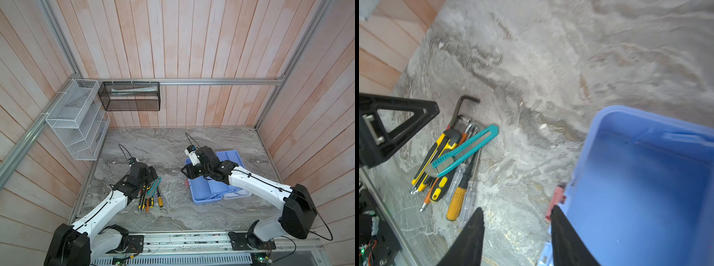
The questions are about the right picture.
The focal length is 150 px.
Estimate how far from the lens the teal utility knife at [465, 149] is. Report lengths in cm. 27.6cm
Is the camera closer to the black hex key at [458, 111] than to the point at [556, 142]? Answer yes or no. No
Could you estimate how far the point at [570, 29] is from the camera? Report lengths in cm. 30.6cm
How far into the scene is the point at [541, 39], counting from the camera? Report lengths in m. 0.316m
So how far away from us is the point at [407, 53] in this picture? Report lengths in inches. 18.0in
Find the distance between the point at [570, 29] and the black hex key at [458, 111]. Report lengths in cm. 27.9cm
